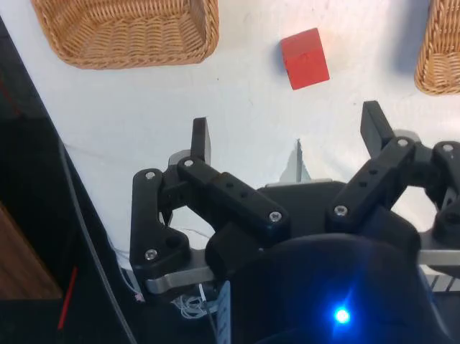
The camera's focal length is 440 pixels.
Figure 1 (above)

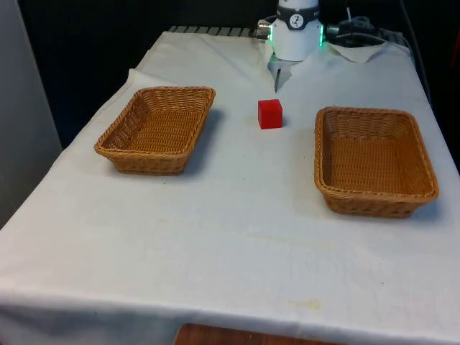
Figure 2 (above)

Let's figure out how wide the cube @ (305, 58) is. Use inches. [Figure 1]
1.9 inches, roughly.

